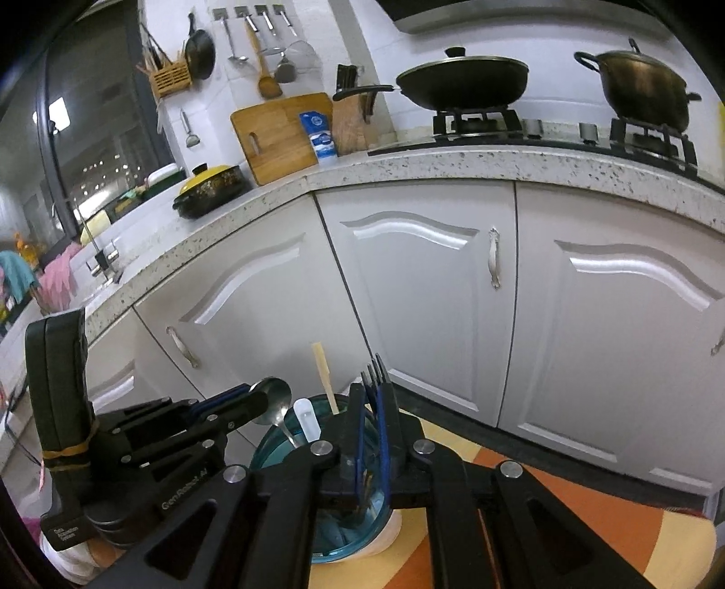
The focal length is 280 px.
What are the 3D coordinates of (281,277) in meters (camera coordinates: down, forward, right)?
(-0.100, 0.614, -0.191)

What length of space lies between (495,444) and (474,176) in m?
0.71

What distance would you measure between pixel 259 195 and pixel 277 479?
0.57 m

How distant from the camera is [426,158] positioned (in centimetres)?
36.0

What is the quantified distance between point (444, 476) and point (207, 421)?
0.458 ft

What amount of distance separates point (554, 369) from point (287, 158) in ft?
3.11

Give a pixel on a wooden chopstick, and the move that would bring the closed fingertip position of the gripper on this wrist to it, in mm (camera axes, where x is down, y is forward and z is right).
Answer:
(324, 372), offset (-1, 65, -30)

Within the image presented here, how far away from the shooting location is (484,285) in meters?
0.47

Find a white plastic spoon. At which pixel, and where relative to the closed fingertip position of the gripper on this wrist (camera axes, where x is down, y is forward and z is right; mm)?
[307, 422], offset (39, 70, -45)

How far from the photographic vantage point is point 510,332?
19.30 inches

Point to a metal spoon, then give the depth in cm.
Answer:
(274, 399), 19.5 cm

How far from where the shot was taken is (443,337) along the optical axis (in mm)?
635

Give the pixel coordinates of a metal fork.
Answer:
[375,369]

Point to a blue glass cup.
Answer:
[283,446]

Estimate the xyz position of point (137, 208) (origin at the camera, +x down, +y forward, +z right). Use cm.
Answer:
(-40.4, 68.4, -80.7)

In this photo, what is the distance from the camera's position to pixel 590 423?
1.466ft

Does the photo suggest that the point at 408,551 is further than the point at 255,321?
No

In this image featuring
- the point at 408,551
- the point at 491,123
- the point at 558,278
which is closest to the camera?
the point at 408,551

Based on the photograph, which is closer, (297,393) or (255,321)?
(255,321)

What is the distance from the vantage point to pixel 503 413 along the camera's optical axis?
0.65 meters

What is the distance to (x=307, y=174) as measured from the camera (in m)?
0.55

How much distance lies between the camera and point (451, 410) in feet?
2.76
